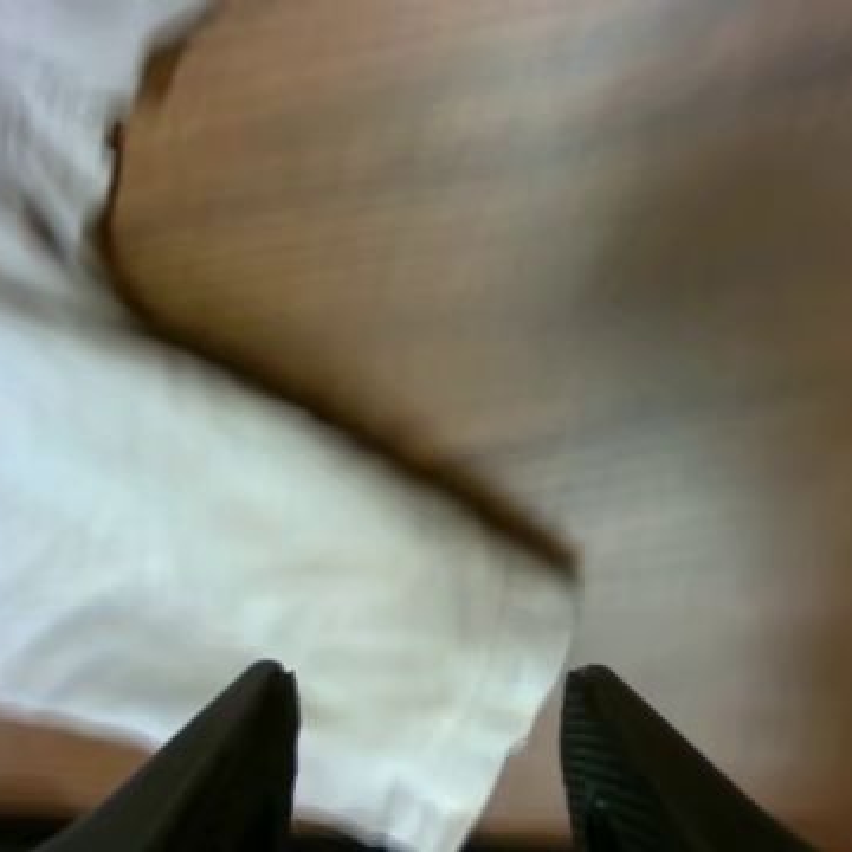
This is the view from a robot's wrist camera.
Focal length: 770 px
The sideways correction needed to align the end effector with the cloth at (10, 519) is 0.186 meters to the left.
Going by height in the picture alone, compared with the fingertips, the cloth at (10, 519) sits higher.
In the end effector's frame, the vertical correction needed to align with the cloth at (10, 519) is 0.108 meters down.
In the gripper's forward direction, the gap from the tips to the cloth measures 0.217 meters.
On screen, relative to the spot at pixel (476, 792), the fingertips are higher.
